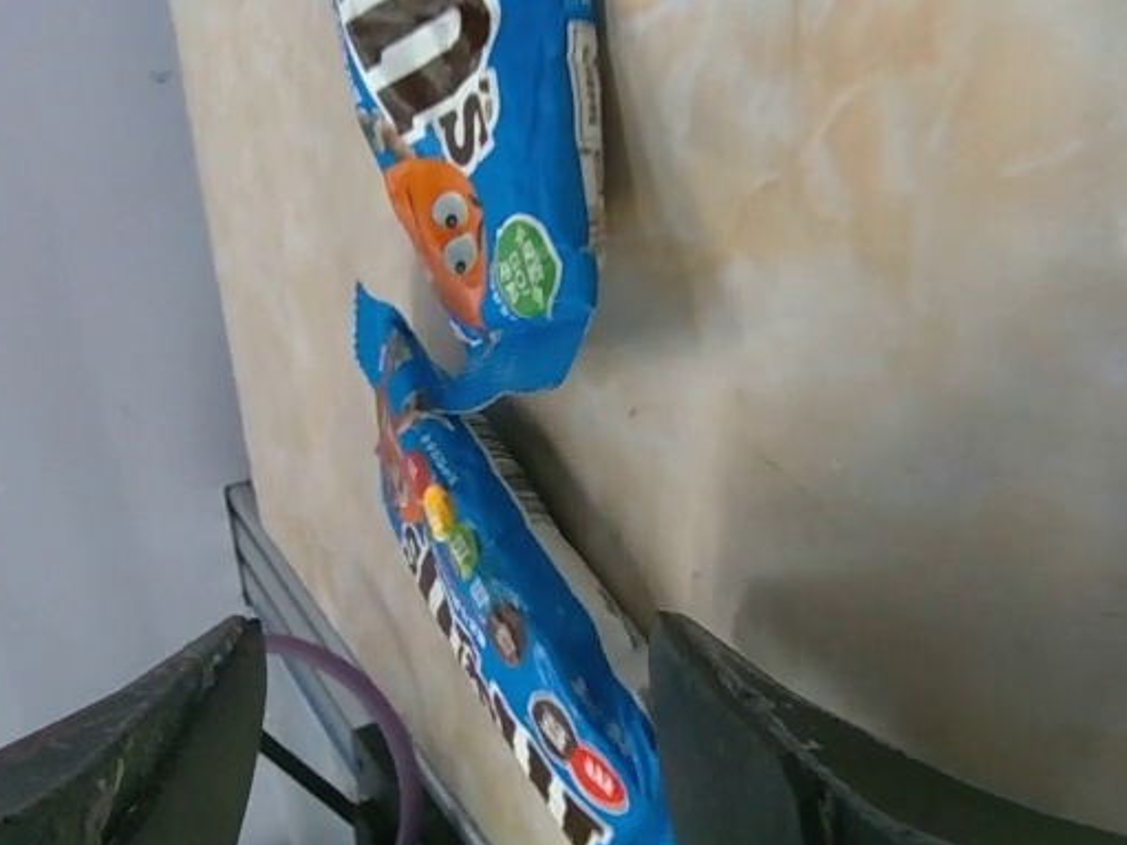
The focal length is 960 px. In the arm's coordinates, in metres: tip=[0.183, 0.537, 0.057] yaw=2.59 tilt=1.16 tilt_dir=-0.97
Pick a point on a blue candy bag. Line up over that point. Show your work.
Blue candy bag: pixel (473, 40)
Where the gripper would land: (595, 594)
Gap right in the image ≈ -0.033 m
Gap up in the image ≈ 0.082 m
Image right, in the arm's axes = (cos(yaw), sin(yaw)) = (cos(2.59), sin(2.59)) = (-0.852, 0.524)
Image up, in the arm's axes = (-sin(yaw), cos(yaw)) = (-0.524, -0.852)
Move = gap right × image right + gap up × image up = -0.033 × (-0.852, 0.524) + 0.082 × (-0.524, -0.852) = (-0.015, -0.087) m
New position = tip + move = (0.183, 0.537) + (-0.015, -0.087) = (0.168, 0.450) m
Length of the move = √((-0.015)² + (-0.087)²) = 0.088 m
Lined up to begin with (within 0.02 m)? 0.088 ≥ 0.02, so no
